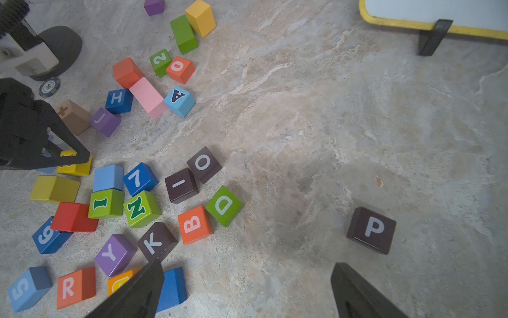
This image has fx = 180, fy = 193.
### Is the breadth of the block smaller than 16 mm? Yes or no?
no

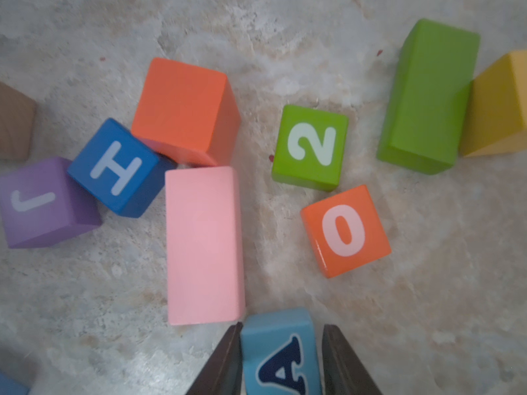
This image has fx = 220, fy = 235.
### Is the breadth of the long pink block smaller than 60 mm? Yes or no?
yes

